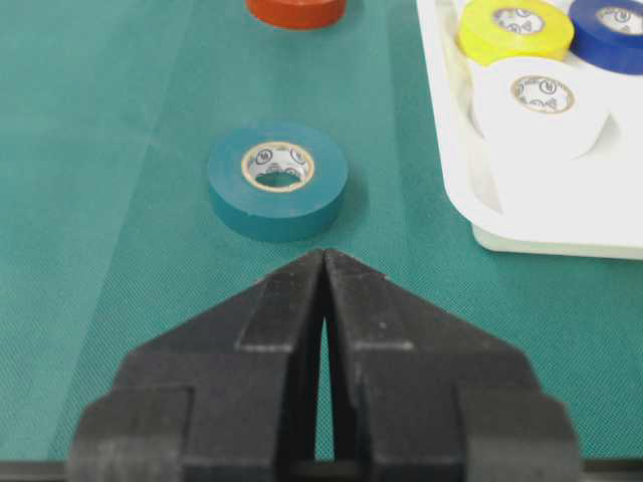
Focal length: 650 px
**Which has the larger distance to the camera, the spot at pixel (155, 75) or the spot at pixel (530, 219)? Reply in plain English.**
Of the spot at pixel (155, 75) and the spot at pixel (530, 219), the one sitting further away is the spot at pixel (155, 75).

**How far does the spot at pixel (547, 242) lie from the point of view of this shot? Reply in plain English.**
The range from the camera to the spot at pixel (547, 242) is 294 millimetres.

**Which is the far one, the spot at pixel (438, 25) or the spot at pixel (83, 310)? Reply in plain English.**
Between the spot at pixel (438, 25) and the spot at pixel (83, 310), the more distant from the lens is the spot at pixel (438, 25).

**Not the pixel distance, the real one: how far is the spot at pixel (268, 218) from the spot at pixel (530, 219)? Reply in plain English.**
distance from the spot at pixel (268, 218) to the spot at pixel (530, 219) is roughly 142 millimetres

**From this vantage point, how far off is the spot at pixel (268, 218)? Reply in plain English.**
The depth of the spot at pixel (268, 218) is 311 millimetres.

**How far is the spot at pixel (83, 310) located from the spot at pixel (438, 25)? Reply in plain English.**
Measured point to point, the spot at pixel (83, 310) and the spot at pixel (438, 25) are 258 millimetres apart.

